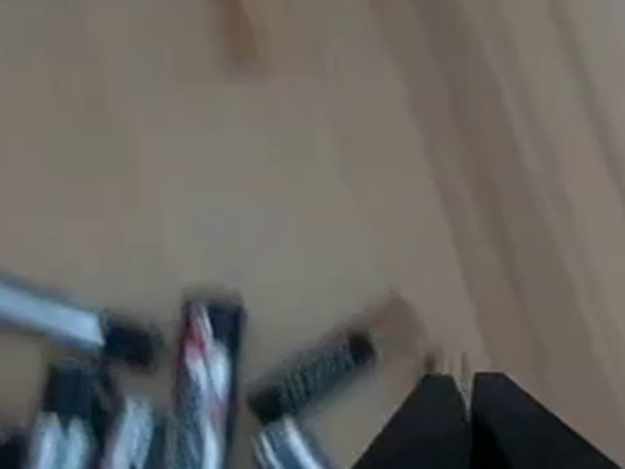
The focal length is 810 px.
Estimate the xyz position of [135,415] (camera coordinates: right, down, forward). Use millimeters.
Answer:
(-37, 39, 174)

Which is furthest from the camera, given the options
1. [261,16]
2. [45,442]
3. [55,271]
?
[261,16]

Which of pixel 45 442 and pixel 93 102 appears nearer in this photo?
pixel 45 442

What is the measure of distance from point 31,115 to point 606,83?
15.0cm

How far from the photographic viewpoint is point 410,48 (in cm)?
21.6

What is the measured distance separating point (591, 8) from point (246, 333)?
132 millimetres

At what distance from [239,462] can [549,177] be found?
0.106 meters

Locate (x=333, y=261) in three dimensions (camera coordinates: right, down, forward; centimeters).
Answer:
(0.5, 0.7, 19.7)

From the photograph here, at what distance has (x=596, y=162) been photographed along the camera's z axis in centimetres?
21.1

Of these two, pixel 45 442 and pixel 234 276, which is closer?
pixel 45 442

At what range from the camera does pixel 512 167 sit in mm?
209

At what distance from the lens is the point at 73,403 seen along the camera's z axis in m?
0.171

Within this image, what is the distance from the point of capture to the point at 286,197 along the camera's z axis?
201mm

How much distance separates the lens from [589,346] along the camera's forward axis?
19.6 cm

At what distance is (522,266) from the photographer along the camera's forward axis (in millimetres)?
200

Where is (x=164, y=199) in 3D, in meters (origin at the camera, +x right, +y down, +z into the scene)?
(-0.035, -0.008, 0.198)

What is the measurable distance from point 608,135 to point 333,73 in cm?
7.5

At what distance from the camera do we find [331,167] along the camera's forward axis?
0.670 feet

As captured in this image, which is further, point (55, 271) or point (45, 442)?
point (55, 271)

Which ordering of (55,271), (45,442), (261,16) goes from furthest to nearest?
(261,16) → (55,271) → (45,442)

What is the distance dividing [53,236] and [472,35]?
0.393 ft

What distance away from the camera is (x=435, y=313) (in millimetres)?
195

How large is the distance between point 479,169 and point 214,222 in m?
0.069
